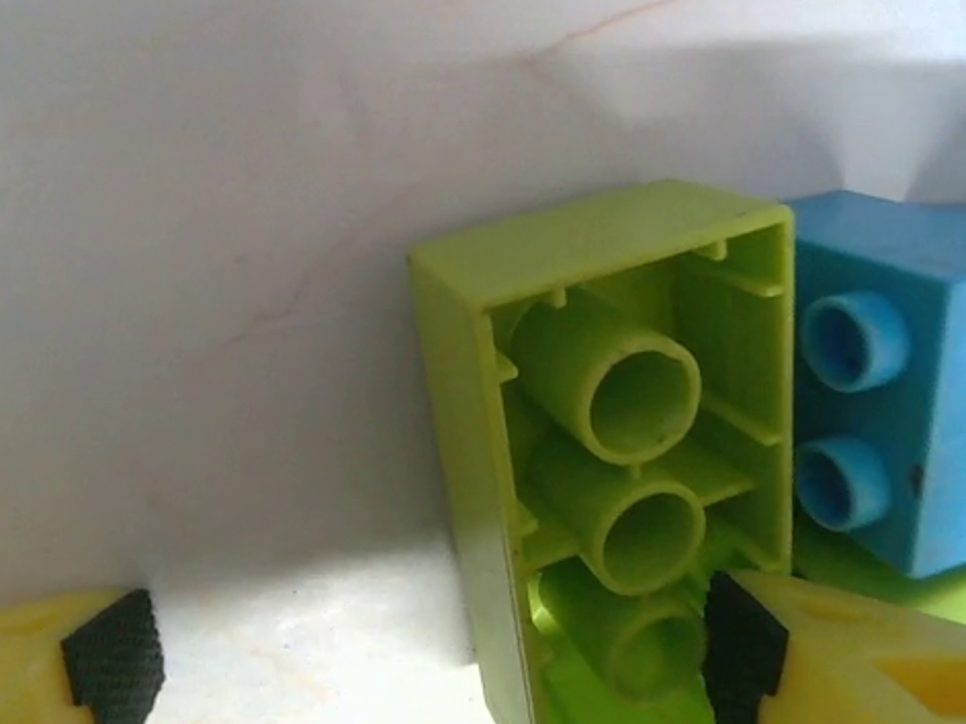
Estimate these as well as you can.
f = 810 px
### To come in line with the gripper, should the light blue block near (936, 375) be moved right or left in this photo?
left

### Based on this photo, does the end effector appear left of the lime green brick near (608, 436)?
yes

